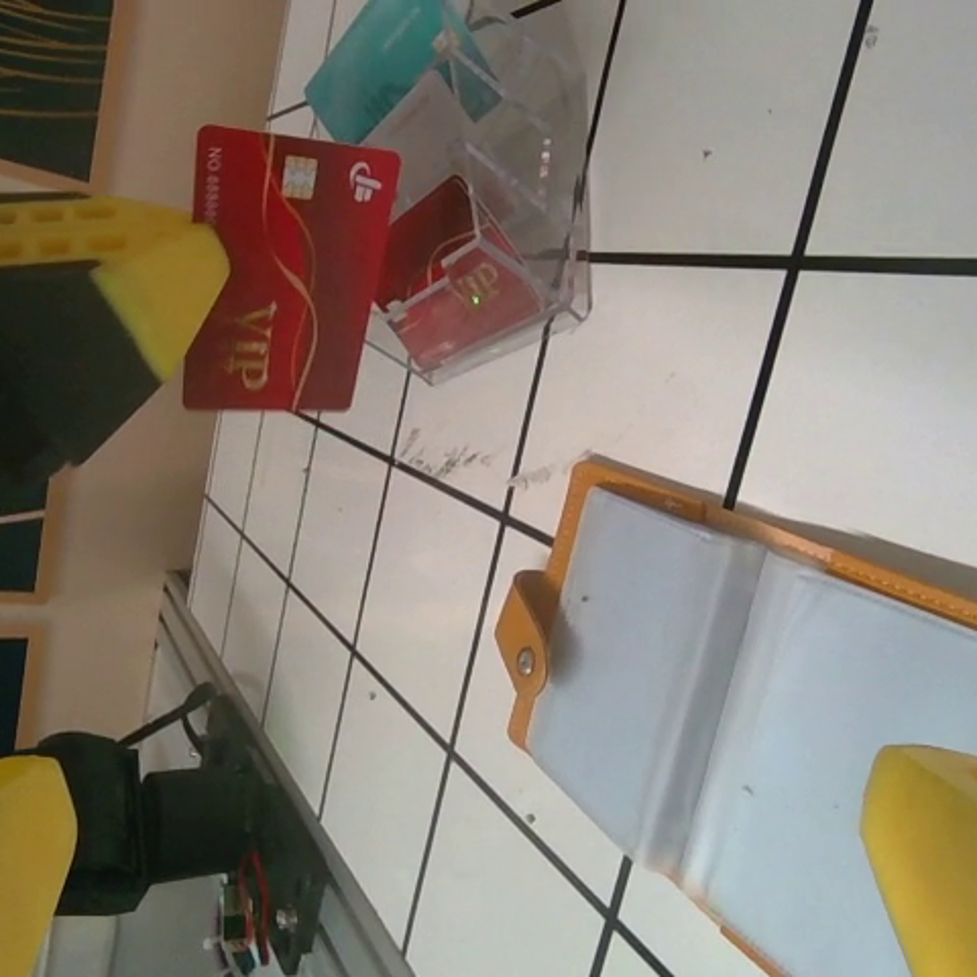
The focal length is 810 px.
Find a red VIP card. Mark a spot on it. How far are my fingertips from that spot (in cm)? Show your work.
Where the fingertips would meet: pixel (464, 793), depth ~ 9.3 cm
Red VIP card: pixel (285, 265), depth ~ 22.5 cm
Ahead = object depth - fingertip depth = 22.5 - 9.3 = 13.2 cm
Right of the fingertips ~ -4.7 cm
Down from the fingertips ~ -9.9 cm
Total distance = sqrt(ahead**2 + right**2 + down**2) = sqrt(13.2**2 + (-4.7)**2 + (-9.9)**2) = 17.2 cm
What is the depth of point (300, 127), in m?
0.545
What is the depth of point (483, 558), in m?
0.320
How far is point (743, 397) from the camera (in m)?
0.222
